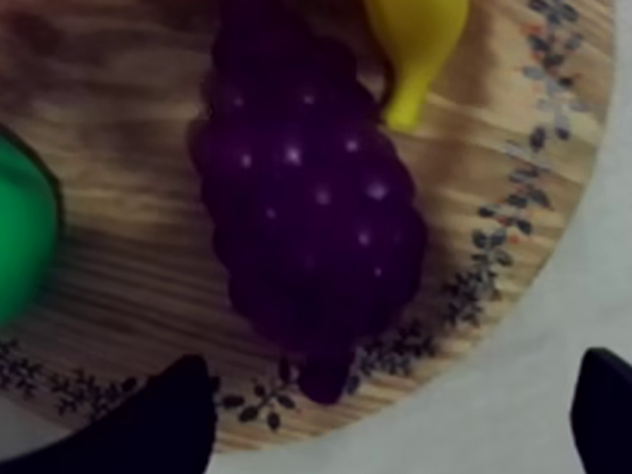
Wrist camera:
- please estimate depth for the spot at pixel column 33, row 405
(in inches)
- Somewhere near 8.8 inches.
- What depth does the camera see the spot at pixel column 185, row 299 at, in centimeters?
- It's 22.5 centimeters away.
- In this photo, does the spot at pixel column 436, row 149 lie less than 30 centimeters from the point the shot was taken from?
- yes
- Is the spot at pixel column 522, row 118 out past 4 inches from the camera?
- yes
